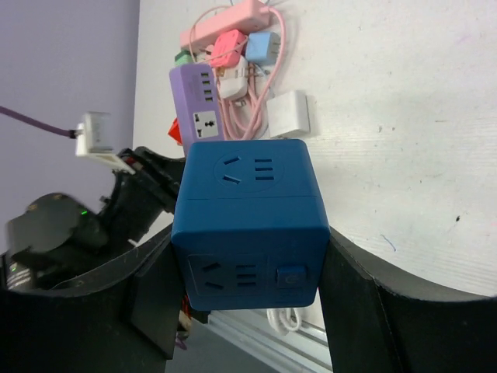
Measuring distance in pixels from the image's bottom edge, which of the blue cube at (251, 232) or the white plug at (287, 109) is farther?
the white plug
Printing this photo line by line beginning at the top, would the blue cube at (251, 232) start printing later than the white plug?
yes
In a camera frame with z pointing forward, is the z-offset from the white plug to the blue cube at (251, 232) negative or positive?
negative
